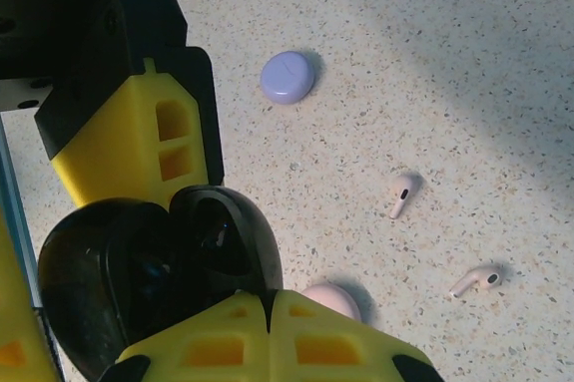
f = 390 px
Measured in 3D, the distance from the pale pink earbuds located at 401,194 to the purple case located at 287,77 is 13.9 cm.
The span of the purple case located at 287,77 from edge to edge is 4.8 cm.
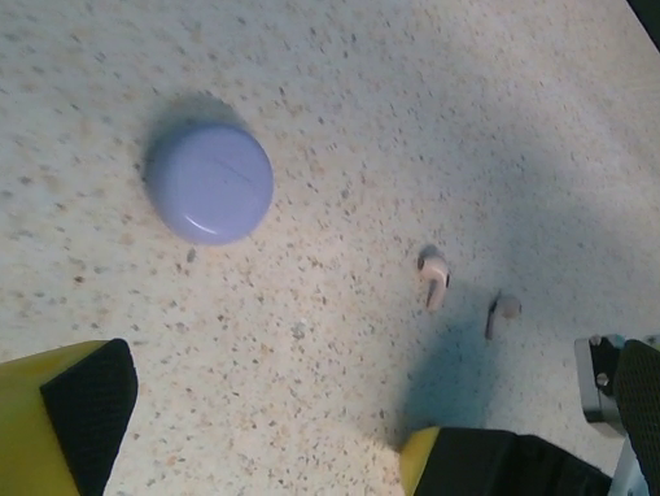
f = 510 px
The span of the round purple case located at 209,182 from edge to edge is 4.9 cm.
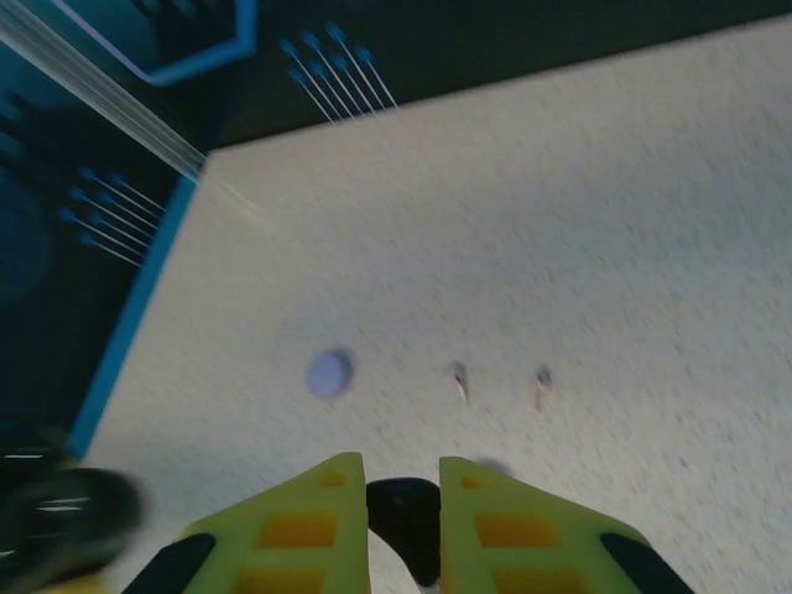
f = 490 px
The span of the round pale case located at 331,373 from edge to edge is 5.0 cm.
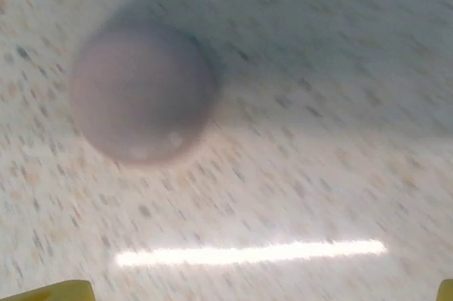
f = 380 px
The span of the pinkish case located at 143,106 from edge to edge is 4.8 cm.
